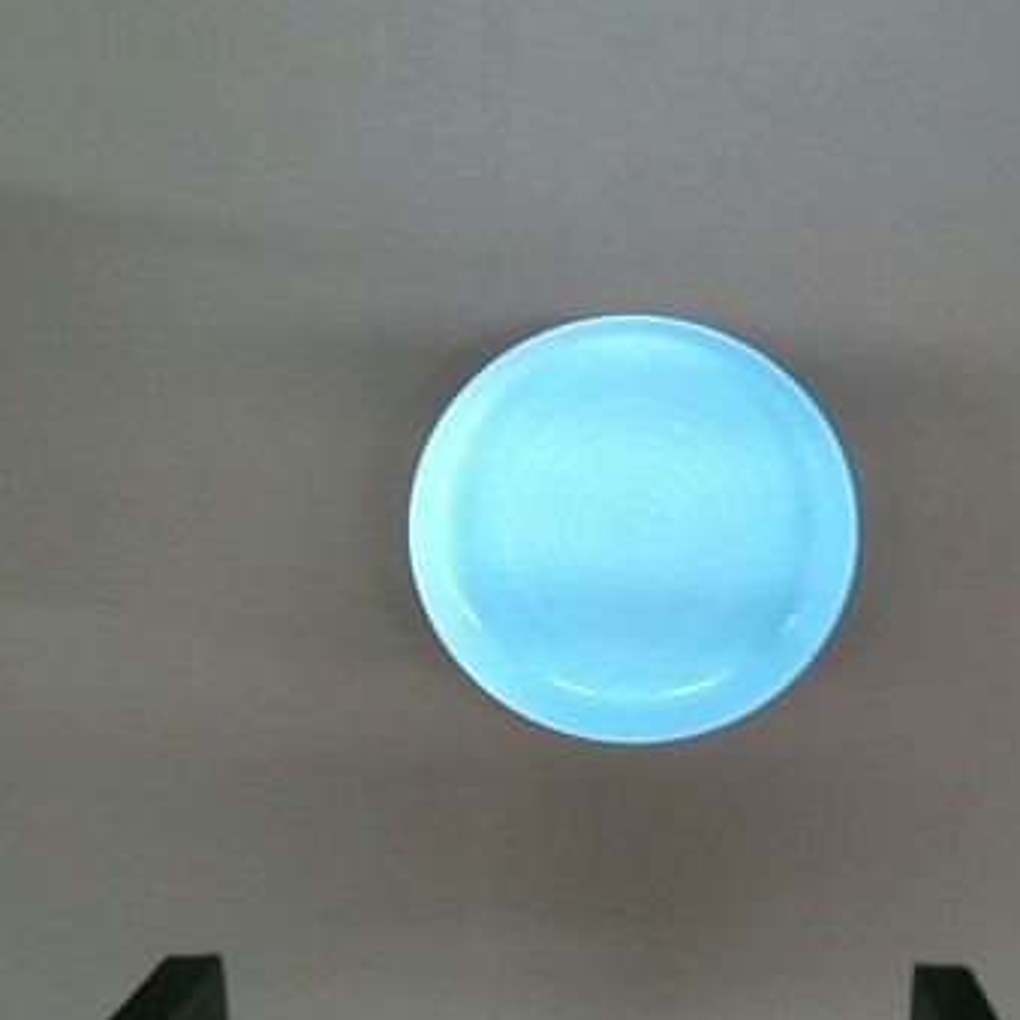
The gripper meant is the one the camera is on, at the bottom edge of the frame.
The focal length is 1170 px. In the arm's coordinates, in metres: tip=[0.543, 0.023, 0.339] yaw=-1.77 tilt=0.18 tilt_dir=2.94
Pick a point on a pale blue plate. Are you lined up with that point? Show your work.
Pale blue plate: pixel (633, 503)
Going straight down, the gripper lands at: (623, 471)
Offset right in the image ≈ 0.004 m
Offset up in the image ≈ -0.015 m
Image right, in the arm's axes = (cos(yaw), sin(yaw)) = (cos(-1.77), sin(-1.77)) = (-0.198, -0.980)
Image up, in the arm's axes = (-sin(yaw), cos(yaw)) = (0.980, -0.198)
Move = offset right × image right + offset up × image up = 0.004 × (-0.198, -0.980) + (-0.015) × (0.980, -0.198) = (-0.015, -0.001) m
New position = tip + move = (0.543, 0.023) + (-0.015, -0.001) = (0.528, 0.022) m
Length of the move = √((-0.015)² + (-0.001)²) = 0.015 m
Lined up (within 0.02 m)? 0.015 < 0.02, so yes
